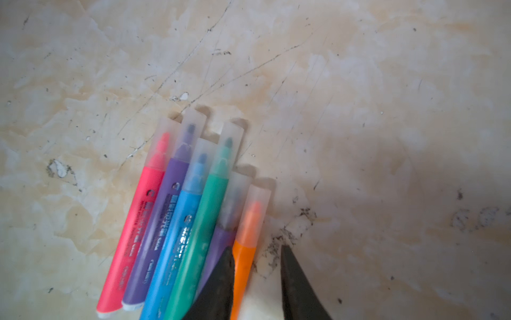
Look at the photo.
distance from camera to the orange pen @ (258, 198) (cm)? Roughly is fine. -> About 13 cm.
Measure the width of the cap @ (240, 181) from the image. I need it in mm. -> About 15 mm.
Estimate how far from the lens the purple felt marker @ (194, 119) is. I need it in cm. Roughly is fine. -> About 14 cm.
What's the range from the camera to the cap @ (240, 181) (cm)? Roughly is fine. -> About 13 cm.
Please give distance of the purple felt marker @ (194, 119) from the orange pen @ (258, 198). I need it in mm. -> About 74 mm.
